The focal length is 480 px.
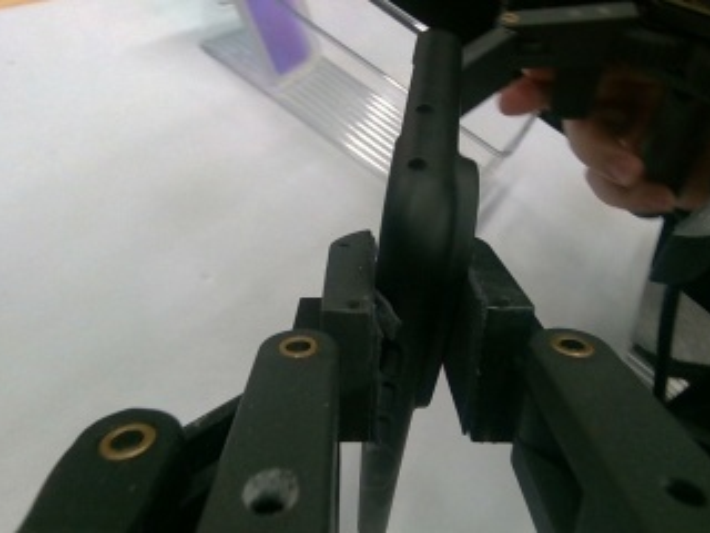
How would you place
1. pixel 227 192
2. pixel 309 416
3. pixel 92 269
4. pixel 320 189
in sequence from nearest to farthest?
pixel 309 416
pixel 92 269
pixel 227 192
pixel 320 189

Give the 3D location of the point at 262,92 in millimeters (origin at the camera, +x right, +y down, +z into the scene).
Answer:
(-73, -138, 381)

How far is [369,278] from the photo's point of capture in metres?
0.09

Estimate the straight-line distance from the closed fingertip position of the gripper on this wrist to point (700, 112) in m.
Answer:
0.16

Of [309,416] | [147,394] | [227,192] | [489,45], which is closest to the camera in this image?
[309,416]

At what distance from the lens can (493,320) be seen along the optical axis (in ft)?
0.25

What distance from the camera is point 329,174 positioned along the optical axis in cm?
35.3

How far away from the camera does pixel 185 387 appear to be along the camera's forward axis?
0.23m

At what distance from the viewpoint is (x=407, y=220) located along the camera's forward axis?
0.279 feet

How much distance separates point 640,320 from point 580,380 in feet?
1.23

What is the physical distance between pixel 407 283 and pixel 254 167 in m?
0.27

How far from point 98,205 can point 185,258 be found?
58mm

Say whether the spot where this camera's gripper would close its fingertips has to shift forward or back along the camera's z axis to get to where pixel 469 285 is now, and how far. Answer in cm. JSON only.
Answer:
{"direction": "back", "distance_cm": 2.6}

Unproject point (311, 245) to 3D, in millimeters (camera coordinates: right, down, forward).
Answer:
(-28, -14, 309)

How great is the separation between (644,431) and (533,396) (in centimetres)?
1.7

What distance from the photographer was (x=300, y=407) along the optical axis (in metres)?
0.06

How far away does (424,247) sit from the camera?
0.09m

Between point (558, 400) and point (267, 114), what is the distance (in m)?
0.35

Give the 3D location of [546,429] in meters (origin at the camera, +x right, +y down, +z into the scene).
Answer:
(0.027, 0.023, 0.068)

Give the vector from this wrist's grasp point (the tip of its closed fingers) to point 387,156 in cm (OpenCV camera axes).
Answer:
(1.6, -9.0, 27.5)

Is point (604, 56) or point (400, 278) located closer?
point (400, 278)

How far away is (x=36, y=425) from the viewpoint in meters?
0.20

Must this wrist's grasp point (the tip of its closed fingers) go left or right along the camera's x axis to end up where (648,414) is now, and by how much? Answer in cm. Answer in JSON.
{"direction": "right", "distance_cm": 2.5}

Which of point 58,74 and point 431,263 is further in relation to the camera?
point 58,74

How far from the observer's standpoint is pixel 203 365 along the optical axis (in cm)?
24.0

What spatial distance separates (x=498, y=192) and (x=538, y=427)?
368mm

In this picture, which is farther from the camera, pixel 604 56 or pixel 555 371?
pixel 604 56
